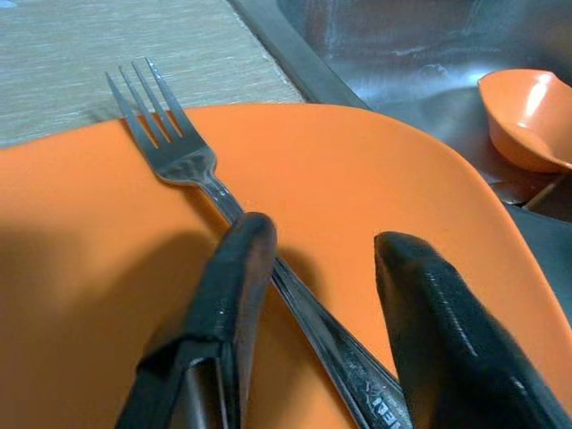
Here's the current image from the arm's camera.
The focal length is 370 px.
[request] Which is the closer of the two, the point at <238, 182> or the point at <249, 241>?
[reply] the point at <249, 241>
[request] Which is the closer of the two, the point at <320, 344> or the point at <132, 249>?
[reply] the point at <320, 344>
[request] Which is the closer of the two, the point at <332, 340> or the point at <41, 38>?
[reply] the point at <332, 340>
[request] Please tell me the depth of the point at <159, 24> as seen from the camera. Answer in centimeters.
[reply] 25.0 cm
